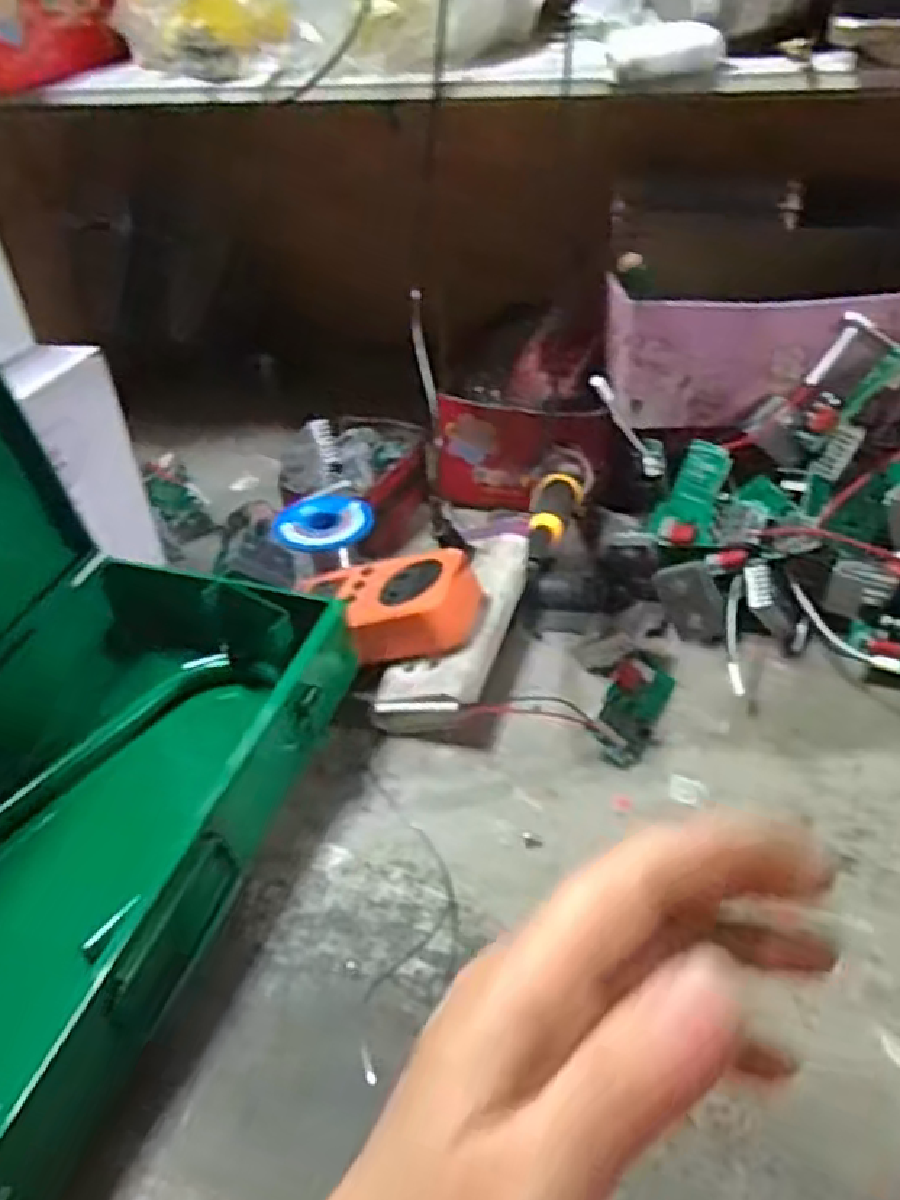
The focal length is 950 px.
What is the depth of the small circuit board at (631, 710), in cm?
53.0
